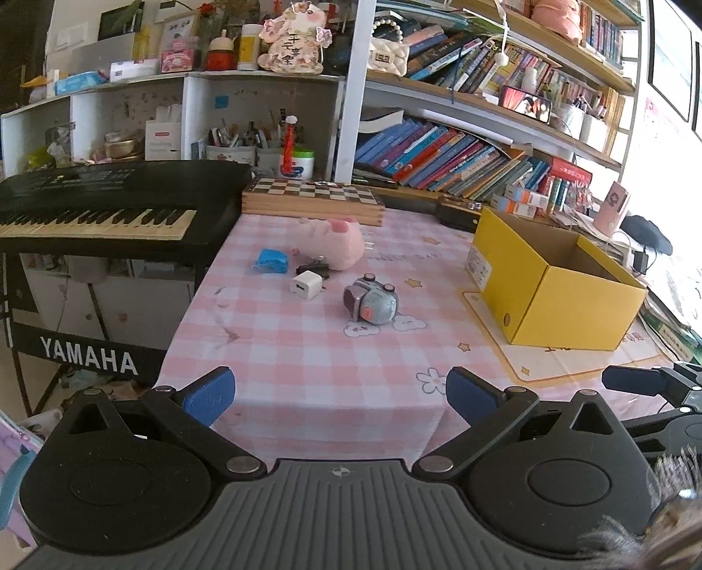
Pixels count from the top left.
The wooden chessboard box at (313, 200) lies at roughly sixty-three centimetres from the camera.
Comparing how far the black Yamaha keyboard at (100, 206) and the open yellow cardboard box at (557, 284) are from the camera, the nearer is the open yellow cardboard box.
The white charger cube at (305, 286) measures four centimetres across.
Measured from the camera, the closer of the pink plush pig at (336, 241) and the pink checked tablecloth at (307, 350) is the pink checked tablecloth.
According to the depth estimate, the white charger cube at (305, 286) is thirty-nine centimetres from the camera.
